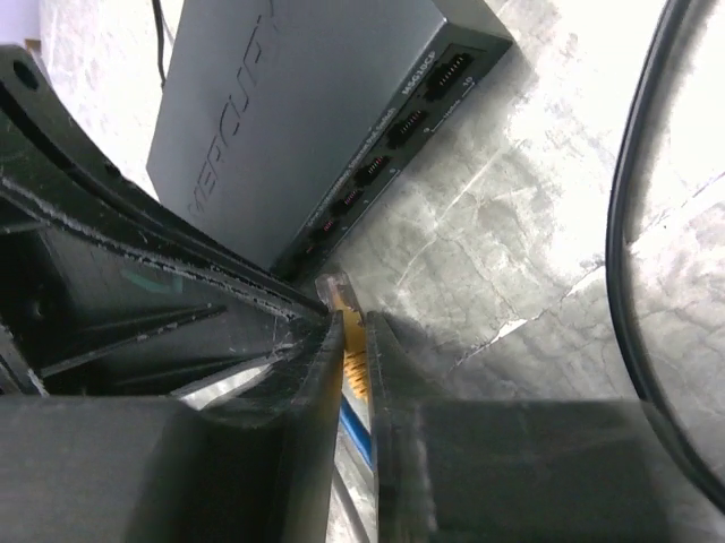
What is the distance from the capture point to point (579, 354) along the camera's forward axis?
0.102 meters

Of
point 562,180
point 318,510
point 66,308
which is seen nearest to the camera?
point 318,510

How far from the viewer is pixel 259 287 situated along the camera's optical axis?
0.442 ft

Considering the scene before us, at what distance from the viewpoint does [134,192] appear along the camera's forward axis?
13.2 centimetres

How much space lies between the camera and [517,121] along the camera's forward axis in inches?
4.02

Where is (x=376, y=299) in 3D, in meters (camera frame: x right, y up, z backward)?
(0.002, -0.010, -0.150)

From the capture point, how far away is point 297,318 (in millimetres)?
141

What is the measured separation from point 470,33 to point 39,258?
0.118 m

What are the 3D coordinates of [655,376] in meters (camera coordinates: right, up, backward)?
(0.058, -0.022, -0.091)

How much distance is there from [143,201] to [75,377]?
0.055 m

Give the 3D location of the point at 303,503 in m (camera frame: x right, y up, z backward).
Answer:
(-0.010, -0.034, -0.064)

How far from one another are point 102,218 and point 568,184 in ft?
0.370

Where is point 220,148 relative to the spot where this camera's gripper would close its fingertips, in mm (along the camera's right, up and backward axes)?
(-48, 61, -8)

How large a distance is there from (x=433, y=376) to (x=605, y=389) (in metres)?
0.051

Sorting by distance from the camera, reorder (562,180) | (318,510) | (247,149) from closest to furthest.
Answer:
(318,510) → (562,180) → (247,149)

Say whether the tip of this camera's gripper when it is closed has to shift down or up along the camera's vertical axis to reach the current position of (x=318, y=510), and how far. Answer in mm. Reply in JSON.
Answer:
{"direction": "down", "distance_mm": 21}

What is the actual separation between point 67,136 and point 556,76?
0.127m

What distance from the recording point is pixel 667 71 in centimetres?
8.0

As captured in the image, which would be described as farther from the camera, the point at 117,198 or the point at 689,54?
the point at 117,198

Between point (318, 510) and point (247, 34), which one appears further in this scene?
point (247, 34)

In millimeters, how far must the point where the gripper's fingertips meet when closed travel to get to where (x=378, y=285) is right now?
15

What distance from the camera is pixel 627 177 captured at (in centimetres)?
8.5

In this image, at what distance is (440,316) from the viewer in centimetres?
13.1

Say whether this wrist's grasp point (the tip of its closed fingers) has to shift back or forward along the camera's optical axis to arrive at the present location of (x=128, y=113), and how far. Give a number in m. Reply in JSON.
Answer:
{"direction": "forward", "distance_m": 0.151}

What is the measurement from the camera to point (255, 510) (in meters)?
0.047

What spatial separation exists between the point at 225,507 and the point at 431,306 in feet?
0.326
